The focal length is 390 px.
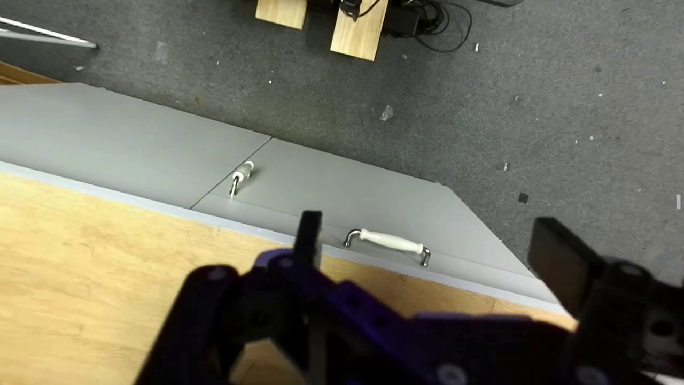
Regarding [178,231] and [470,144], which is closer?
[178,231]

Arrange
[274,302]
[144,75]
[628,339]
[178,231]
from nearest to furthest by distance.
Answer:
[628,339] < [274,302] < [178,231] < [144,75]

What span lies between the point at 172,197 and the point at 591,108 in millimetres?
1248

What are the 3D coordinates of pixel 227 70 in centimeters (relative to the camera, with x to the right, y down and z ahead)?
(-34.3, -36.2, 115.0)

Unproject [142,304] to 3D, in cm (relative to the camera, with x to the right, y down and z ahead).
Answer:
(-23.6, 12.9, 45.9)

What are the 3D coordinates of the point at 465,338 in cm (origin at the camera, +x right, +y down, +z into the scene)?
(2.7, 3.2, 8.9)

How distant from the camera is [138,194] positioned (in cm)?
47.0

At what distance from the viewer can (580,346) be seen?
0.075 meters

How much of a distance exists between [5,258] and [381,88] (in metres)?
0.969

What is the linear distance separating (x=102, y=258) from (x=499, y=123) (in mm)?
1116

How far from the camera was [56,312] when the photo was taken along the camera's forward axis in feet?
1.503

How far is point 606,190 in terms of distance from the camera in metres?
1.275

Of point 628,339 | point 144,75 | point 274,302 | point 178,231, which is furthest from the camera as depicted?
point 144,75

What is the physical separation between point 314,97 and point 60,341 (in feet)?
2.905

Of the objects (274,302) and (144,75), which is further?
(144,75)

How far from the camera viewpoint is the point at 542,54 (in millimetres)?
1173

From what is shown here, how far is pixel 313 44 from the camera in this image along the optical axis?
1.142m

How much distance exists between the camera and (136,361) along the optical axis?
1.560 feet

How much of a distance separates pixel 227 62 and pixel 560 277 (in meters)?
1.166

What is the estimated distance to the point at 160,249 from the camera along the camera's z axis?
1.460 ft

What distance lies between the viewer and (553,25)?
1155 mm

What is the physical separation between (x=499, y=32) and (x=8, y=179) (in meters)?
1.190

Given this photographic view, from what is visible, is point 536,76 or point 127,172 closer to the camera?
point 127,172
